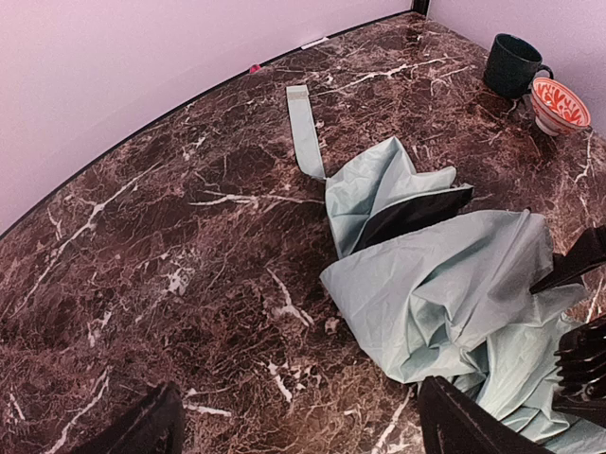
By what amount is point (303, 199) deeper than point (410, 191)? A rough figure will do. Roughly 9 centimetres farther from the camera.
Need to know the nearer one: point (93, 152) or point (170, 430). Point (170, 430) is closer to the camera.
Depth check: which is nearer the camera, point (395, 409) or point (196, 308)? Point (395, 409), I think.
